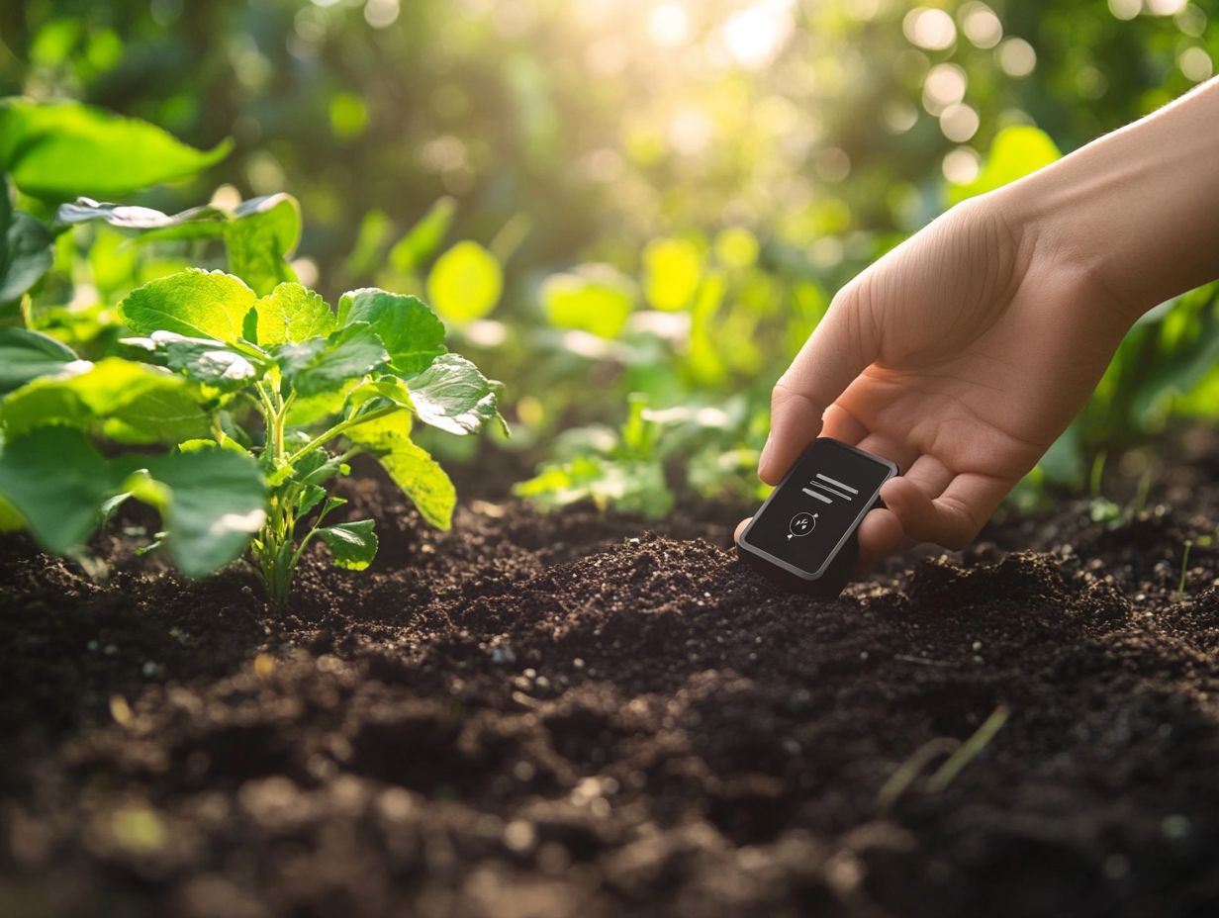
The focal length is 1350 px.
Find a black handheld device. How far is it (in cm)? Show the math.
Location: (815, 518)
Opposite edges: (774, 580), (862, 450)
Size in the image = √((862 − 774)² + (580 − 450)²) = 157 px
Actual size ≈ 5.5 cm
Distance from the camera = focal length × actual size / size in the image = 1350 × 5.5 / 157 = 47.3 cm
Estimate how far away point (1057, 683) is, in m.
0.426
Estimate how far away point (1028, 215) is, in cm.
49.8
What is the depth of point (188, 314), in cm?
43.0
